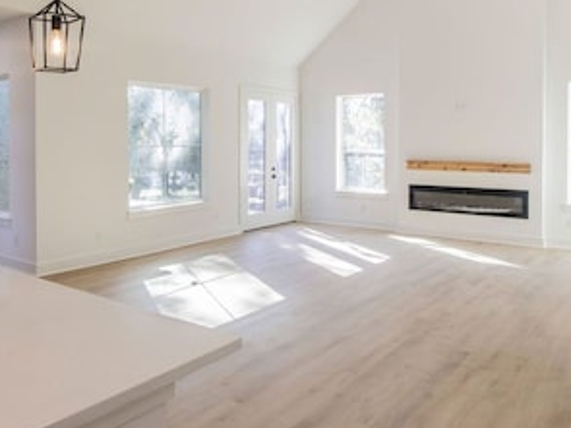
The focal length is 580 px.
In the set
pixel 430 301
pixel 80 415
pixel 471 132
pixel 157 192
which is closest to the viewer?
pixel 80 415

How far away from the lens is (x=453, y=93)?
849 centimetres

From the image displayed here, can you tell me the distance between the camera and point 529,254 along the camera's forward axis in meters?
7.79

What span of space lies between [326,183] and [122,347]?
812cm

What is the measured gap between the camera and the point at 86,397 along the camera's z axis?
4.33 feet

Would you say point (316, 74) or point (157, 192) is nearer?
point (157, 192)

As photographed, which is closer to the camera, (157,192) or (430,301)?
(430,301)

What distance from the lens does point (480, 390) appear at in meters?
3.75

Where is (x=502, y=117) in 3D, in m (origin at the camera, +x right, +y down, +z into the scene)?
(2.72, -1.31, 8.27)

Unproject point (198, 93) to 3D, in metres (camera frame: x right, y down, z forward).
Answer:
(-1.18, -1.62, 7.63)

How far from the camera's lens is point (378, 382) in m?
3.72

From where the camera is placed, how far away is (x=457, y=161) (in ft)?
28.2

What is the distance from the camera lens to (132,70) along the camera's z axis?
6353 mm

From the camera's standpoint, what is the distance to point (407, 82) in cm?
871

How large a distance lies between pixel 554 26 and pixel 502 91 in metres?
0.98

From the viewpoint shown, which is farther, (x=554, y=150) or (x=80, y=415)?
(x=554, y=150)

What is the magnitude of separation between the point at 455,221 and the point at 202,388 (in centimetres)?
601

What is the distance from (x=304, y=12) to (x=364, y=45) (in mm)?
1333

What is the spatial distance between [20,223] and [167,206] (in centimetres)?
202

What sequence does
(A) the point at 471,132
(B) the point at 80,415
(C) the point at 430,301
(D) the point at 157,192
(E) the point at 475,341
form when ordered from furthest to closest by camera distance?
(A) the point at 471,132 → (D) the point at 157,192 → (C) the point at 430,301 → (E) the point at 475,341 → (B) the point at 80,415

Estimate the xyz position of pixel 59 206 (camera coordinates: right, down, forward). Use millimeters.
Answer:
(-2330, -67, 5651)

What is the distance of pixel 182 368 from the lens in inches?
61.4

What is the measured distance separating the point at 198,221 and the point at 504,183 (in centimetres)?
401
